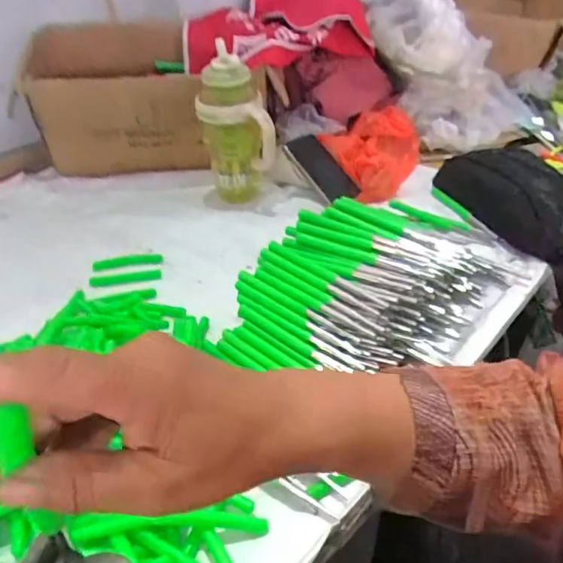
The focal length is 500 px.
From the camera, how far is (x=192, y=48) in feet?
3.197

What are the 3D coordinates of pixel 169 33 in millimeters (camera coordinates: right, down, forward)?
(-199, -441, 887)

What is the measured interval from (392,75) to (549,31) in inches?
18.32

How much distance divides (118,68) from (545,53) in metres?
1.010

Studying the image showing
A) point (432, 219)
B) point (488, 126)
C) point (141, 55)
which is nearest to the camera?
point (432, 219)

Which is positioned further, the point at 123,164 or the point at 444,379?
the point at 123,164

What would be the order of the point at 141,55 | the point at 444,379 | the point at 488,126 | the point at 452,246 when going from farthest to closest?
the point at 488,126 → the point at 141,55 → the point at 452,246 → the point at 444,379

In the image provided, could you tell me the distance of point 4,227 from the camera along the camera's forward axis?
2.796 feet

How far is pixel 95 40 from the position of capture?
2.980 ft

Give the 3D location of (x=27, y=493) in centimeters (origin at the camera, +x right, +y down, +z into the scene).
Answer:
(-9.8, 8.2, 19.3)

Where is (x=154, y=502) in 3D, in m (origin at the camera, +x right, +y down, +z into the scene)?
(-0.051, 0.090, 0.202)

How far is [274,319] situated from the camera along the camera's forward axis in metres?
0.590

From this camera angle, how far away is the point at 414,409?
0.876ft

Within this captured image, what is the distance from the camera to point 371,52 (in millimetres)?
1016

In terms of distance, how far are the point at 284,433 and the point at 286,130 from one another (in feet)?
2.640

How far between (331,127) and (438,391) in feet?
2.509

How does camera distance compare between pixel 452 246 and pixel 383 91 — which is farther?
pixel 383 91

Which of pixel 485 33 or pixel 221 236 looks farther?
pixel 485 33

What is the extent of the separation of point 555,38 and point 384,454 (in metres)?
1.331

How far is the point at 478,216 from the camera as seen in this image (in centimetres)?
81.8

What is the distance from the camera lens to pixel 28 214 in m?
0.881

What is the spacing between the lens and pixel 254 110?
0.772 metres

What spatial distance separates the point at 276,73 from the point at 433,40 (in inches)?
14.41
